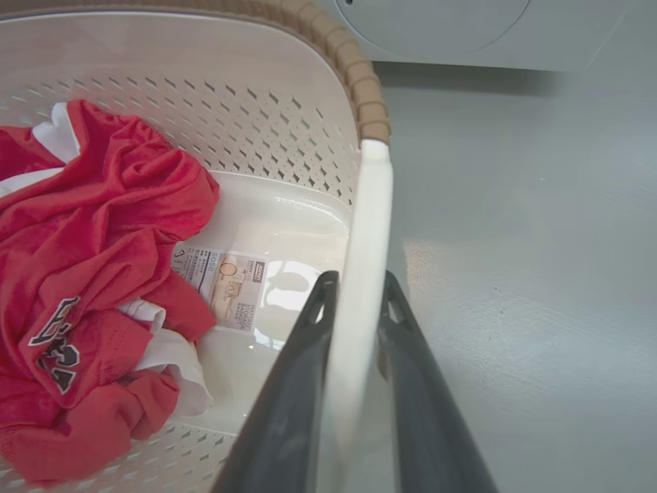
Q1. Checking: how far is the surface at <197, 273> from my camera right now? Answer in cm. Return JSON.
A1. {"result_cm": 24.2}

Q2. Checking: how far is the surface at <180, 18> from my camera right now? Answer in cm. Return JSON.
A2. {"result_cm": 15.3}

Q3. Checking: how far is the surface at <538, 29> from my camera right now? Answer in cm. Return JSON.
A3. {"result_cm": 20.1}

